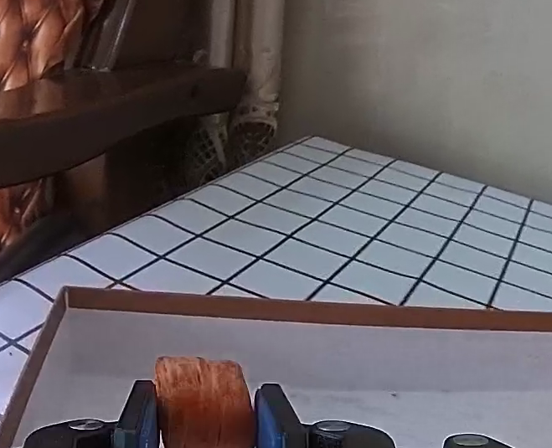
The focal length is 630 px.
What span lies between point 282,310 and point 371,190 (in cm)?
28.9

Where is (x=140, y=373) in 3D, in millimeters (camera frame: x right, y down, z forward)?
(-58, 64, 259)

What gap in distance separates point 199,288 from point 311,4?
0.417 meters

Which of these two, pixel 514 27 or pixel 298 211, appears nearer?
pixel 298 211

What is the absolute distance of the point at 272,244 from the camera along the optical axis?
41.4 cm

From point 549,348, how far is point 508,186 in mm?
360

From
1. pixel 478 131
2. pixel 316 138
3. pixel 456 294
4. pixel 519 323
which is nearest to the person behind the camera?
pixel 519 323

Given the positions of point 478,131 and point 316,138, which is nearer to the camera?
point 478,131

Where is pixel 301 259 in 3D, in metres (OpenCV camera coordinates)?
(0.016, 0.023, 0.402)

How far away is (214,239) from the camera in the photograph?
412 mm

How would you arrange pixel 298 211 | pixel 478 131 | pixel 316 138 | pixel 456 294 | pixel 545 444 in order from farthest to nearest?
pixel 316 138
pixel 478 131
pixel 298 211
pixel 456 294
pixel 545 444

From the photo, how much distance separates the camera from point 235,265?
38.5 cm

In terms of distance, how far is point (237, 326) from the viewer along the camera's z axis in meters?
0.258

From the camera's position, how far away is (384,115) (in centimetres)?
65.4

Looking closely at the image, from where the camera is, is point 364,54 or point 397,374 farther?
point 364,54

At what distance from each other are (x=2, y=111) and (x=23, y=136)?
28 millimetres

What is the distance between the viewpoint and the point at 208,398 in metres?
0.130

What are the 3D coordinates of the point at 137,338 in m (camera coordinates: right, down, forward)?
(-0.058, 0.048, 0.254)

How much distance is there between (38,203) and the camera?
0.545 metres

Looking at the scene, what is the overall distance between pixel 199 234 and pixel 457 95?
0.335 metres

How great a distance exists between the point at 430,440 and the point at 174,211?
0.854ft

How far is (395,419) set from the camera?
0.861 ft

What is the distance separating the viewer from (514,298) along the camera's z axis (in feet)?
1.255
